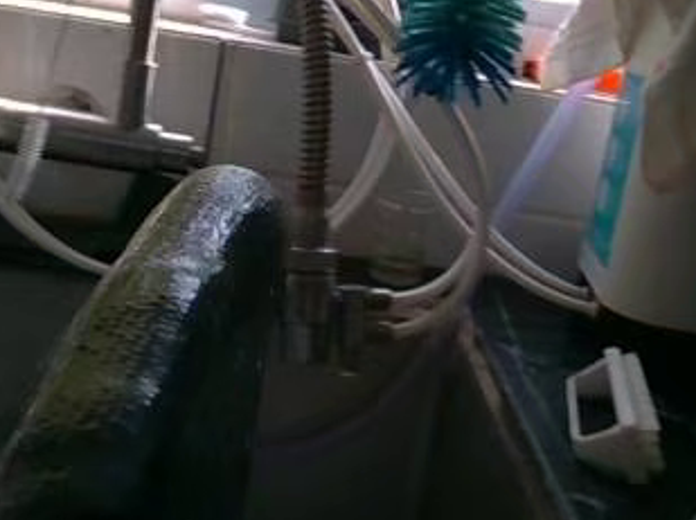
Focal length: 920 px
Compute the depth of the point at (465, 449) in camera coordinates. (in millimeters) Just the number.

416

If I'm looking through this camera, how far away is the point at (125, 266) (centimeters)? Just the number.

7.5

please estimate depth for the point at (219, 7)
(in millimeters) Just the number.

535

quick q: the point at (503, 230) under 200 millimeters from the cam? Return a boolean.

False

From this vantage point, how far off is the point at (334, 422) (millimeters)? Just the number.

506

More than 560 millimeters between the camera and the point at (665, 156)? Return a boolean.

False

